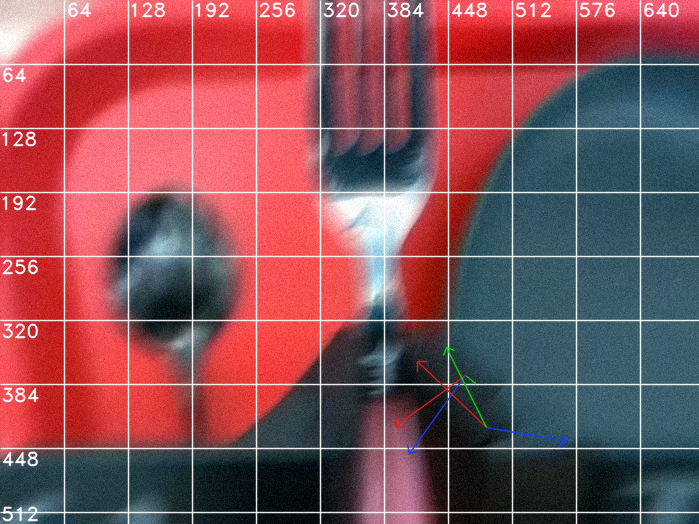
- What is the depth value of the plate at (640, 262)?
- 23 cm.
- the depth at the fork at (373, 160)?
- 11 cm.
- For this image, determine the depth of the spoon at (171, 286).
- 16 cm.
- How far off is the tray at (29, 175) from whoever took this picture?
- 15 cm.
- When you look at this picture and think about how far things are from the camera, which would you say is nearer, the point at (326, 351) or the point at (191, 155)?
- The point at (326, 351).
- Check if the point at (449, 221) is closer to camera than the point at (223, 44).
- No.
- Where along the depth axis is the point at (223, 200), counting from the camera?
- 18 cm.
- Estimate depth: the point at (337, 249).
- 19 cm.
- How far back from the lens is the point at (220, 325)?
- 17 cm.
